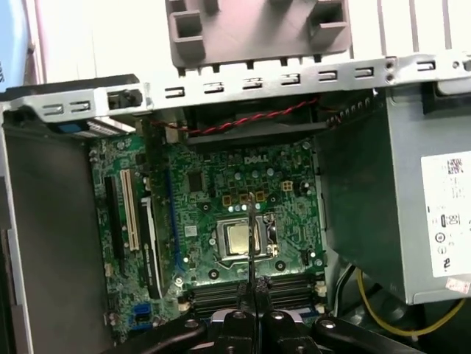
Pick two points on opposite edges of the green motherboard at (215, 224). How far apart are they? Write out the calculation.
True span ≈ 24.2 cm
Edges: (101, 237), (318, 214)
Apparent span = sqrt((318 - 101)^2 + (237 - 214)^2) = 218 px
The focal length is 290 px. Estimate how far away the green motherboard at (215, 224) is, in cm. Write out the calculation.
Depth = focal length * true span / apparent span = 290 * 24.2 / 218 = 32.2 cm
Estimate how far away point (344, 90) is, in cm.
16.9
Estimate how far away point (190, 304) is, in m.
0.32
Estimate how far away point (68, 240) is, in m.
0.26
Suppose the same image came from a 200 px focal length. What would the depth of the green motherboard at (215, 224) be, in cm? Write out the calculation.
Depth = focal length * true span / apparent span = 200 * 24.2 / 218 = 22.2 cm
